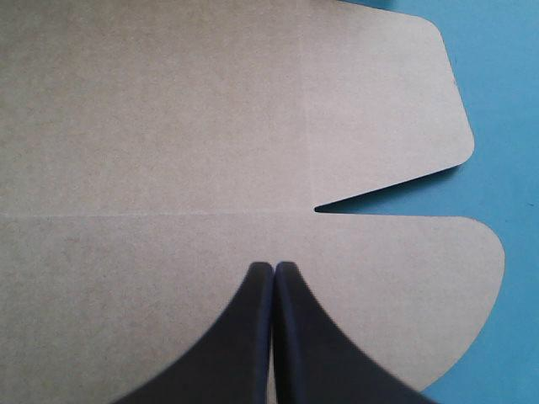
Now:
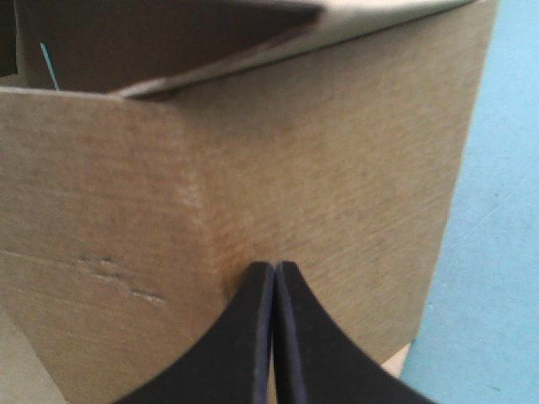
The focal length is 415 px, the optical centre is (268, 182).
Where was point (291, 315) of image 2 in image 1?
on the gripper
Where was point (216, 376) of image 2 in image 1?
on the gripper
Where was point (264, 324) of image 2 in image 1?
on the gripper
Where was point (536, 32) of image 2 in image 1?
out of view
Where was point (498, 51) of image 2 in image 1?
out of view
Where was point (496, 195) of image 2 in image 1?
out of view
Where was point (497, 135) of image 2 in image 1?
out of view
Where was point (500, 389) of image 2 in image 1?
out of view
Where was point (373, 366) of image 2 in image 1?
on the gripper
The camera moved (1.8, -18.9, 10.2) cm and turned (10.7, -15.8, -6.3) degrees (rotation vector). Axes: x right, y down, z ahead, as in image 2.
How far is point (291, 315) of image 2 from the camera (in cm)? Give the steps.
Same point in image 1: it moves with the camera, so can't triangulate
Depth ~ 8.9 cm
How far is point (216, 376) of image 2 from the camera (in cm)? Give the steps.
Same point in image 1: it moves with the camera, so can't triangulate
Depth ~ 6.6 cm
